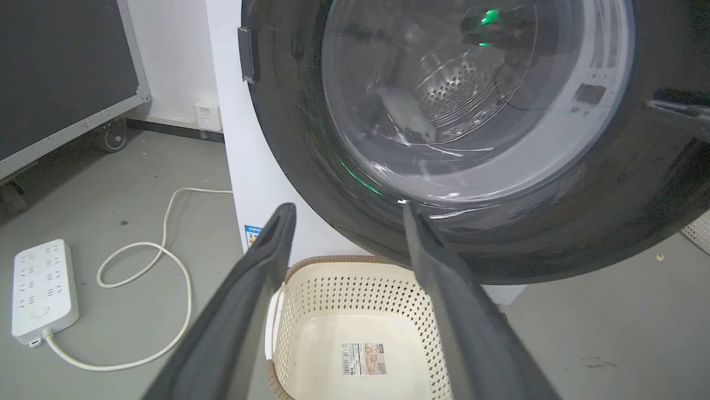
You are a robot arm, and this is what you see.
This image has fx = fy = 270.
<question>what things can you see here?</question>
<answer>washing machine, basket, power strip, cable, gripper fingers</answer>
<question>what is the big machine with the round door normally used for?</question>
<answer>it's used for washing clothes.</answer>
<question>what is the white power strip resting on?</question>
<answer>the grey floor</answer>
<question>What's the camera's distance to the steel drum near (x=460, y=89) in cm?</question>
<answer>39.8 cm</answer>
